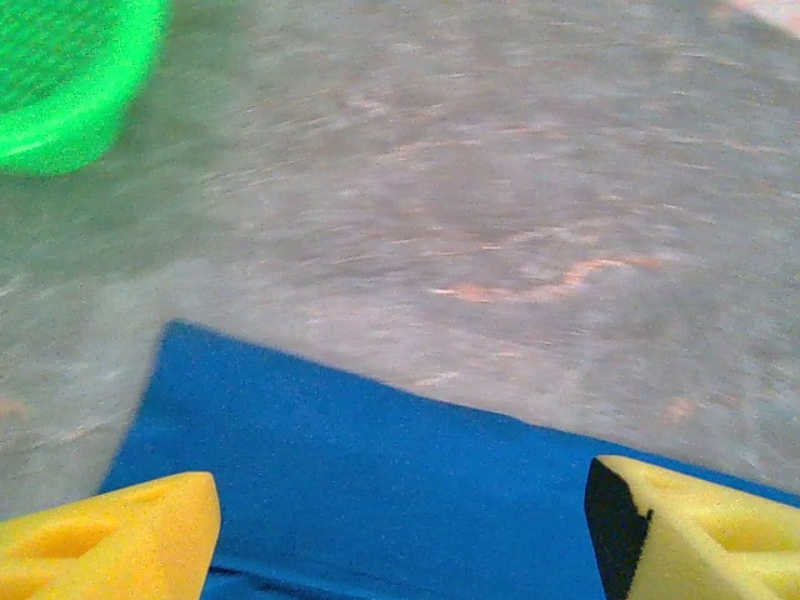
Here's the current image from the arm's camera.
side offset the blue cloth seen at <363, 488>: left by 1.9 cm
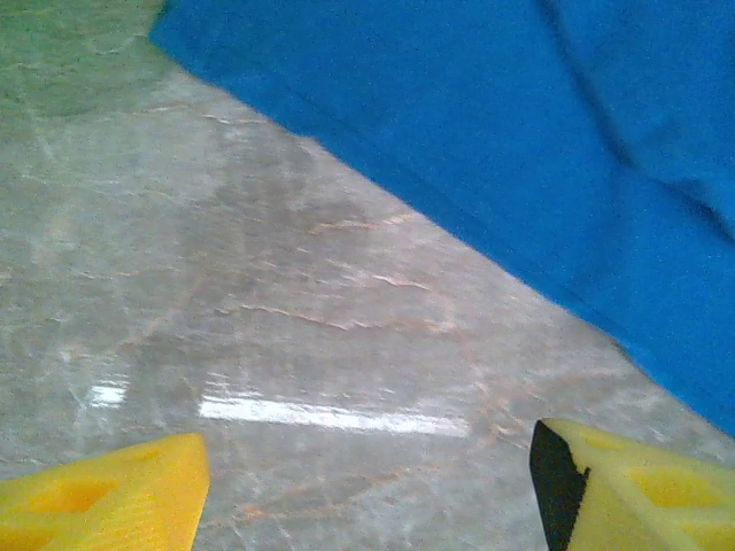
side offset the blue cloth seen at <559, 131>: right by 7.8 cm
